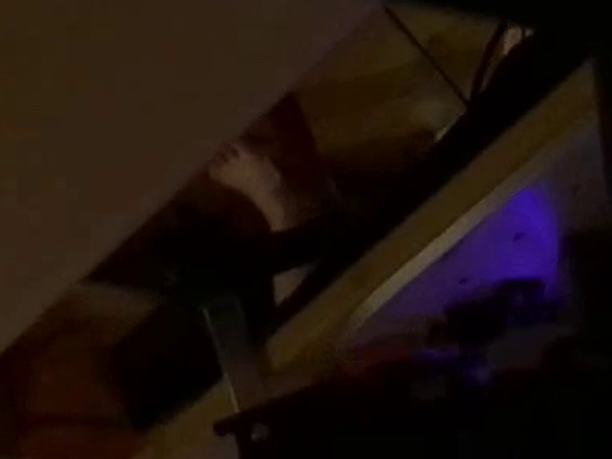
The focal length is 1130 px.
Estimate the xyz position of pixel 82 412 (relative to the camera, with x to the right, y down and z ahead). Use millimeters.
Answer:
(-346, 290, 1897)

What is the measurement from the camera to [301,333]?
617mm

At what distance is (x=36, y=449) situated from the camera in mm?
1746

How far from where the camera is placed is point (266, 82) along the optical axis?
1.600 ft

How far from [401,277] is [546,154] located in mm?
106

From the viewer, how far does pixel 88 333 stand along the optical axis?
7.017 feet

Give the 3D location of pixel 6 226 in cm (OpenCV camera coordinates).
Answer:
(-12.7, -0.2, 52.2)

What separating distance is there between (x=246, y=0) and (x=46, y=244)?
0.164m

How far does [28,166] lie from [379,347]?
21.2cm

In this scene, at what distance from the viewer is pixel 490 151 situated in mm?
531

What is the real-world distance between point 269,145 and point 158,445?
18.7 cm

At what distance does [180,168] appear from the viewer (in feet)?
1.703

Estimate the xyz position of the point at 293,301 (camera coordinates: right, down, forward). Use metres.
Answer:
(-0.005, 0.040, 0.633)

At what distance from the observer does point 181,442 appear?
0.661 metres

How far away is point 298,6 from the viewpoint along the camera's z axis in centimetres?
45.5

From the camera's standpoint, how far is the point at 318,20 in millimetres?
465
